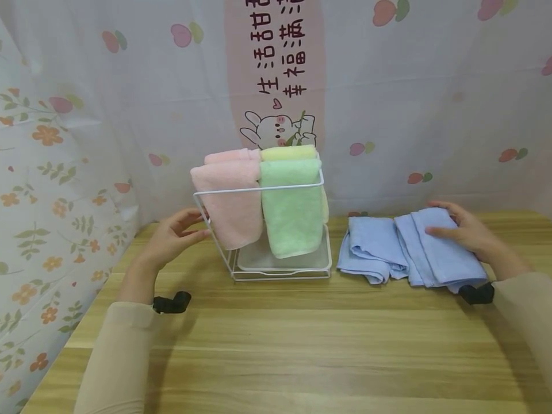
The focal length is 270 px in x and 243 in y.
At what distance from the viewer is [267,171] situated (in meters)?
0.410

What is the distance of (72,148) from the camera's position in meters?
0.499

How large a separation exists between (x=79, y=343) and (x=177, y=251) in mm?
283

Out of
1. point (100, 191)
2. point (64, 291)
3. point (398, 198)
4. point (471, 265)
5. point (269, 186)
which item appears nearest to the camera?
point (269, 186)

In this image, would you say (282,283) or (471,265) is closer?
(471,265)

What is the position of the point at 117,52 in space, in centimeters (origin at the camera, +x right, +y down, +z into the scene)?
(-26.1, -28.3, 44.4)

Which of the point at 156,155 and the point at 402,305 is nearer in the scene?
the point at 402,305

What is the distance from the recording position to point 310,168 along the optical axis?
1.334 feet

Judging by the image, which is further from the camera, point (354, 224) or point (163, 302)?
point (354, 224)

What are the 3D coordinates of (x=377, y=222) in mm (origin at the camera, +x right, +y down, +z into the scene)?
(223, 39, 598)

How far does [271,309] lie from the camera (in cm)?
50.6

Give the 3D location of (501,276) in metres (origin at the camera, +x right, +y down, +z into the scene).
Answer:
(0.352, 0.121, 0.424)

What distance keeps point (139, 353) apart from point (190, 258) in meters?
0.289

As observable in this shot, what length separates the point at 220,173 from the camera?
41.4 cm

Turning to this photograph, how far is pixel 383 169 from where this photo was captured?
0.584m

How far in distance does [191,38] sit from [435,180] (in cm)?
56.2

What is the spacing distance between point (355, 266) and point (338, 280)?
50mm

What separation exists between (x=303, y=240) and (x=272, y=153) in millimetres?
177

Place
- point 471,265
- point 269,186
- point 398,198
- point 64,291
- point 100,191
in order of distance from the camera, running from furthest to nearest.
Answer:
point 398,198 > point 100,191 > point 64,291 > point 471,265 > point 269,186

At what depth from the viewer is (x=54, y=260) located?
48.8cm

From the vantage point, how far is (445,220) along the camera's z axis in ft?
1.677

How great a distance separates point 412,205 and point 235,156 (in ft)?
1.503

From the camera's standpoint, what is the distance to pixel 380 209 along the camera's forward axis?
0.674 m
